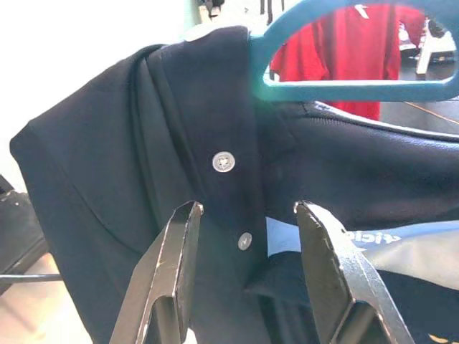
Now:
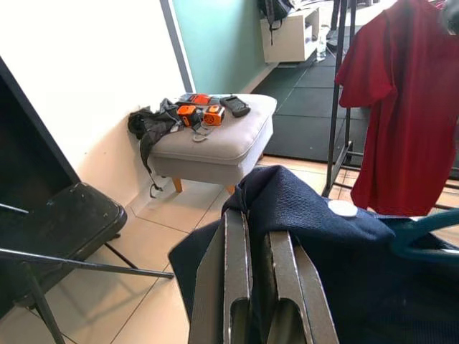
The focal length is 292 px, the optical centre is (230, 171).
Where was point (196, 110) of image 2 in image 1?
hidden
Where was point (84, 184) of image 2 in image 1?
[18, 191]
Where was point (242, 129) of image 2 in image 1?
hidden
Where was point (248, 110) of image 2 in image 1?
hidden
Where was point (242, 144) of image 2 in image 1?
hidden
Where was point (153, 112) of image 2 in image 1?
hidden
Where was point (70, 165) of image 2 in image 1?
out of view
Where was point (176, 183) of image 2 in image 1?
hidden
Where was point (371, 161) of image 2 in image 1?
hidden
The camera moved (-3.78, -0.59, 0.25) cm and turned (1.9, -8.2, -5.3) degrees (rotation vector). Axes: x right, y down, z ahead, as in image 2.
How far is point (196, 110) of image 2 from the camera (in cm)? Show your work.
Same point in image 1: hidden, so can't triangulate
Depth ~ 126.0 cm
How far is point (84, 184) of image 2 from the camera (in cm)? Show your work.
Same point in image 1: (18, 191)
Lens distortion: small
With the camera's turn undone = (18, 191) rotated by (-1.9, 8.2, 5.3) degrees = (75, 182)
Parallax in x = 75 - 84 = -9 px, too small to triangulate
Depth ~ 102.3 cm
